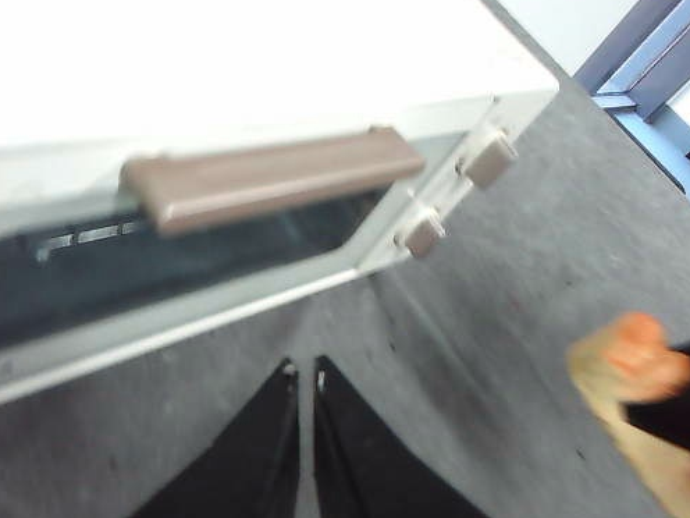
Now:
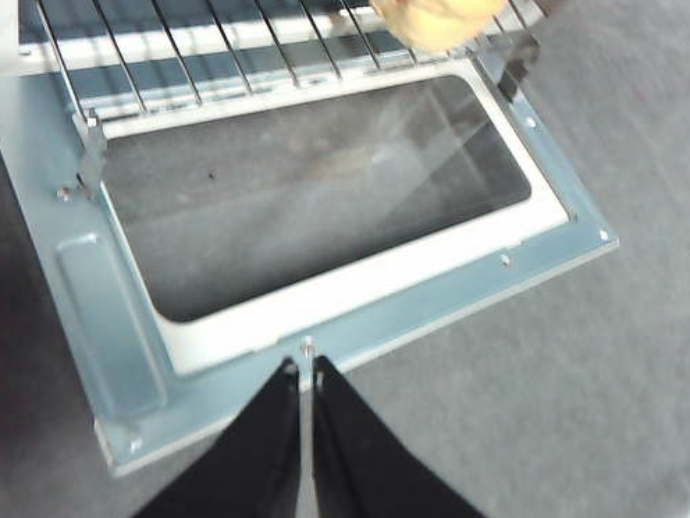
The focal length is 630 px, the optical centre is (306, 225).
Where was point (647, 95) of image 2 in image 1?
[520, 299]
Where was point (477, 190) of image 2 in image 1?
hidden
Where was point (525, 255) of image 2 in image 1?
hidden
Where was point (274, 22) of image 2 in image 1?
[172, 302]
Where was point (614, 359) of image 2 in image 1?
out of view
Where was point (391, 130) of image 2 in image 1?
hidden
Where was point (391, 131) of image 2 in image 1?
hidden
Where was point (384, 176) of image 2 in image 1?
hidden
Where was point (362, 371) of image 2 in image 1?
out of view
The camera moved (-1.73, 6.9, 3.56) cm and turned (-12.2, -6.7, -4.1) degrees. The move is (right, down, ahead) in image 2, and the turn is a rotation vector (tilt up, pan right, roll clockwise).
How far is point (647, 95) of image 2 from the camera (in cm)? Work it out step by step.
In image 1: (520, 299)
Lens distortion: small
Corrected for the turn = (520, 299) rotated by (12.2, 6.7, 4.1) degrees = (603, 183)
Shift in y = 183 - 95 = 88 px
Pixels from centre = 183 - 225 = -42 px
Depth = (focal length × move down - pixels from centre × move ahead) / shift = (630 × 6.9 - (-42) × 3.56) / 88 = (4347 - (-149.52)) / 88 = 4496.52 / 88 = 51.1 cm
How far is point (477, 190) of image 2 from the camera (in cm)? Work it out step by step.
In image 1: hidden, so can't triangulate
Depth ≈ 39.6 cm
